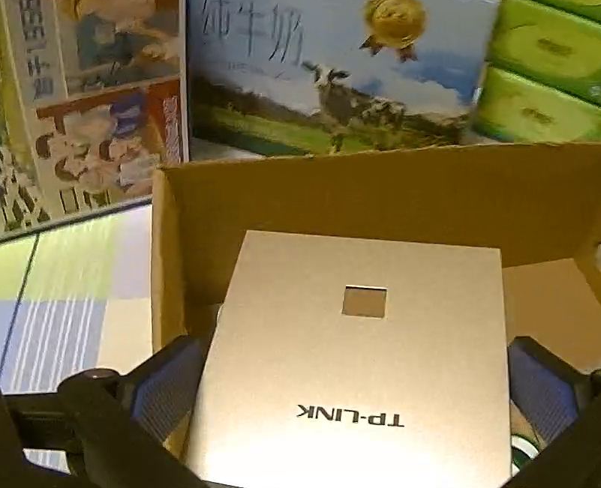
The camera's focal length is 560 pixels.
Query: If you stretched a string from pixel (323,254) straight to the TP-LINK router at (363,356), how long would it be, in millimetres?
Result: About 36 mm
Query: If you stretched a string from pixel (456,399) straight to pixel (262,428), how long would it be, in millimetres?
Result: About 49 mm
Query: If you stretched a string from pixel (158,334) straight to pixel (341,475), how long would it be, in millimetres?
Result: About 125 mm
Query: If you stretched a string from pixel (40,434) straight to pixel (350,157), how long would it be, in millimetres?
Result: About 256 mm
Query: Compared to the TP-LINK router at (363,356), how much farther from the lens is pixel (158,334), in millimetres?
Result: About 83 mm
